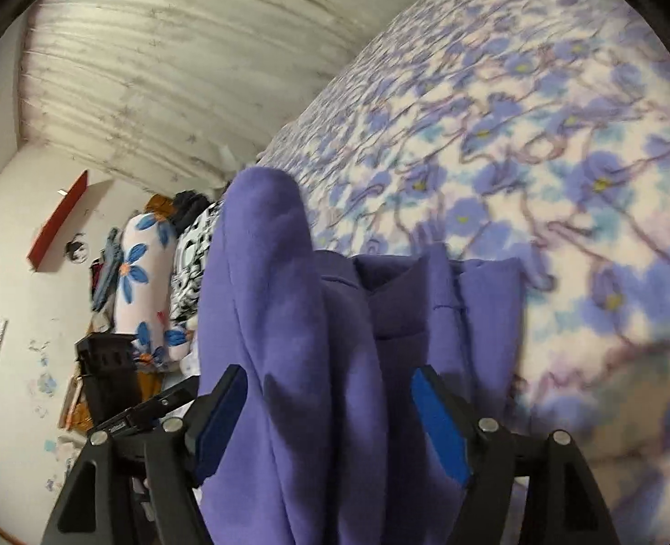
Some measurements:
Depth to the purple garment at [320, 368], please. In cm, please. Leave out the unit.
11.5
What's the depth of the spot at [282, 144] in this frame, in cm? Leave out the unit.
98.6
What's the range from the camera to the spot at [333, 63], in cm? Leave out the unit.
95.0
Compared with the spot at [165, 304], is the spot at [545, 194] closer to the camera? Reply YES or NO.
YES
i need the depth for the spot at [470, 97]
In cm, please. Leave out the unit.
24.6
